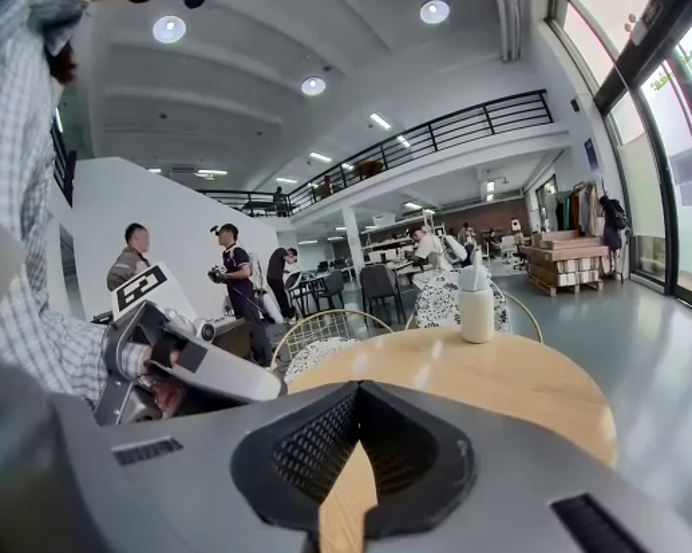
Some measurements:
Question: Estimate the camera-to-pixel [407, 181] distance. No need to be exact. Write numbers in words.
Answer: four hundred fourteen centimetres

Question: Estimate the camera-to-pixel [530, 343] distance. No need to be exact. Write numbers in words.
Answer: thirty-three centimetres

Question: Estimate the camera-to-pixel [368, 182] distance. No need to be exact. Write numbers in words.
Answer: four hundred fifty-eight centimetres

